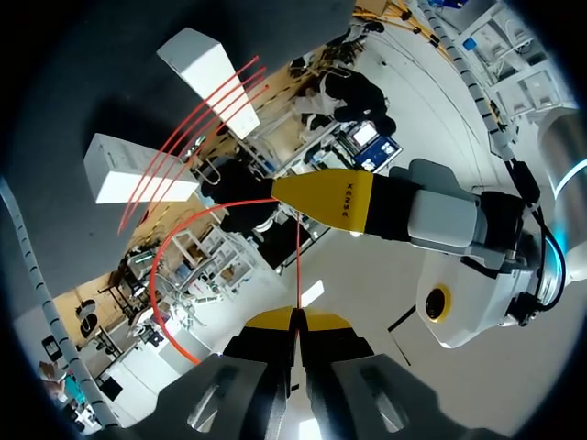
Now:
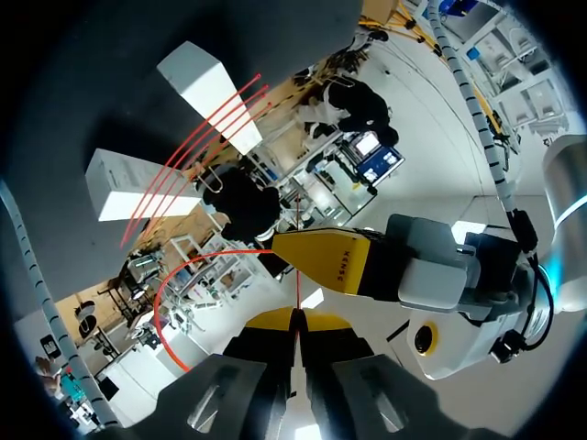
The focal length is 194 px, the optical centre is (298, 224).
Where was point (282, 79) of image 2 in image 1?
[278, 64]
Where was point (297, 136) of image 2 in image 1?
[294, 128]
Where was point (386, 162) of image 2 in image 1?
[384, 152]
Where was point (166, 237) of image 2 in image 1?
[165, 233]
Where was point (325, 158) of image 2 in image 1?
[322, 148]
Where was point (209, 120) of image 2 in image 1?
[207, 101]
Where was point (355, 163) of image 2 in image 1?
[352, 154]
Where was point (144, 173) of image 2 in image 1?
[142, 157]
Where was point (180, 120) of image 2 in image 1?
[179, 105]
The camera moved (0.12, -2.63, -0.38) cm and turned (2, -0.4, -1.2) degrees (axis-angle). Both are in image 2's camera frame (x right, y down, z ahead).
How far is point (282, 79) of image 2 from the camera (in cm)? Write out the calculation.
Match in image 1: (278, 64)
Lens distortion: too large to triangulate
Depth: about 41.2 cm
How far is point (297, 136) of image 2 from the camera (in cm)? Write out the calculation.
Match in image 1: (294, 128)
Lens distortion: too large to triangulate
Depth: about 332.1 cm
